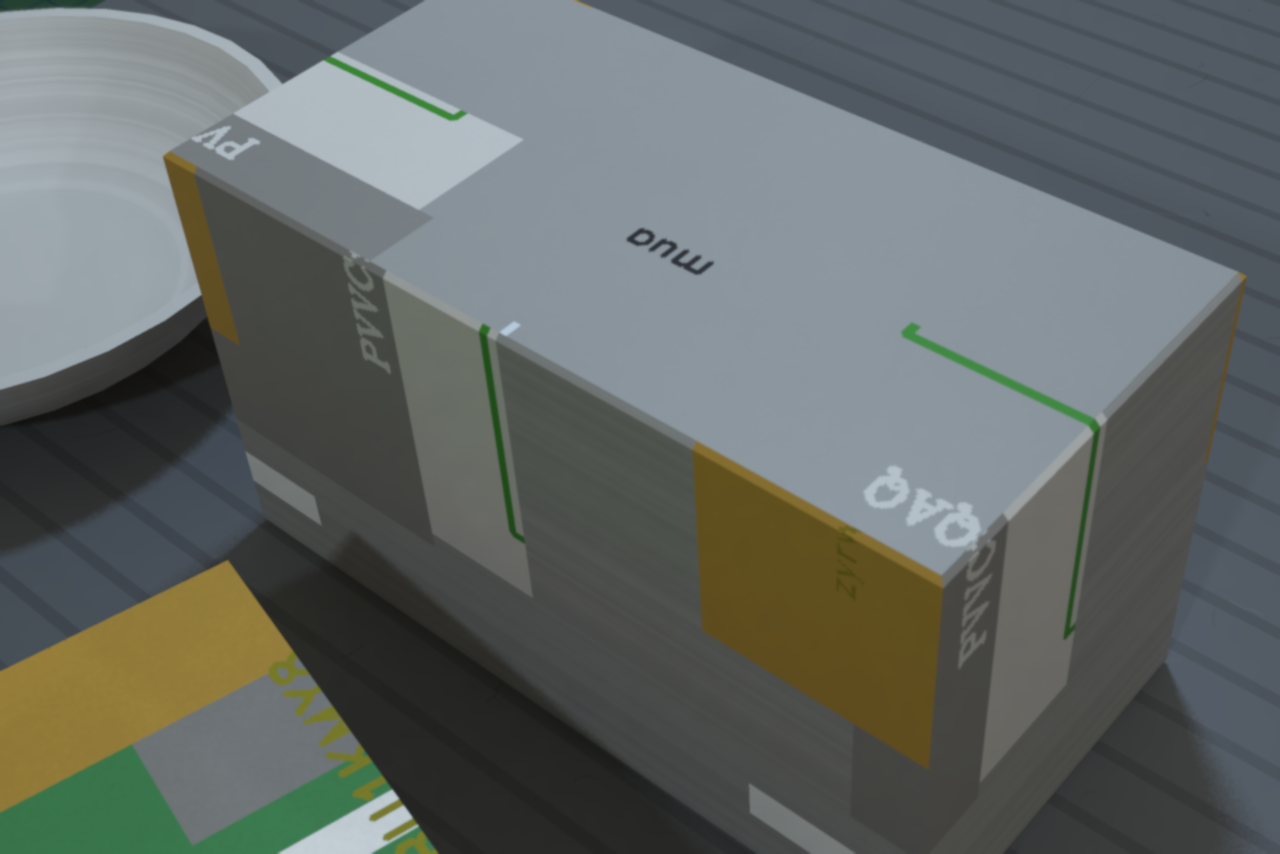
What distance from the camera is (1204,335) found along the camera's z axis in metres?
0.23

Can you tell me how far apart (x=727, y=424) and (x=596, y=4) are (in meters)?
0.24

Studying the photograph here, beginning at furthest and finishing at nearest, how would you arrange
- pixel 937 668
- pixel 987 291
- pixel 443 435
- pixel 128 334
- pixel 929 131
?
1. pixel 929 131
2. pixel 128 334
3. pixel 443 435
4. pixel 987 291
5. pixel 937 668

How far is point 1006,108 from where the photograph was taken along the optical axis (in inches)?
15.27

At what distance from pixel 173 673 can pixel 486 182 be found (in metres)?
0.08

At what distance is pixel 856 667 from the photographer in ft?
0.70

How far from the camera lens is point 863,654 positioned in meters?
0.21

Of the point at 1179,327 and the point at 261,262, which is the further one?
the point at 261,262

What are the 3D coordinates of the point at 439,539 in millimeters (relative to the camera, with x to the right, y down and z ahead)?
(-29, 16, 270)

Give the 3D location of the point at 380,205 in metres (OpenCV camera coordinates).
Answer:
(-0.035, -0.030, 0.249)

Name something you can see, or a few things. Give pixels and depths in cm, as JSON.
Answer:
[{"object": "box", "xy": [715, 413], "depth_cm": 21.5}]

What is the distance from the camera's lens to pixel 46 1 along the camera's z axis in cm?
211.3

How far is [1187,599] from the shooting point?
0.29m

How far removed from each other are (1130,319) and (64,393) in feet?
0.57

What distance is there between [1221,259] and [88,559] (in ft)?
0.69

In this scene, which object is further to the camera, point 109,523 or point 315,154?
point 109,523

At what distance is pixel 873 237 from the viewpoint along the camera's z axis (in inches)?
9.35

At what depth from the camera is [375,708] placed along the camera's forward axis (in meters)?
0.28
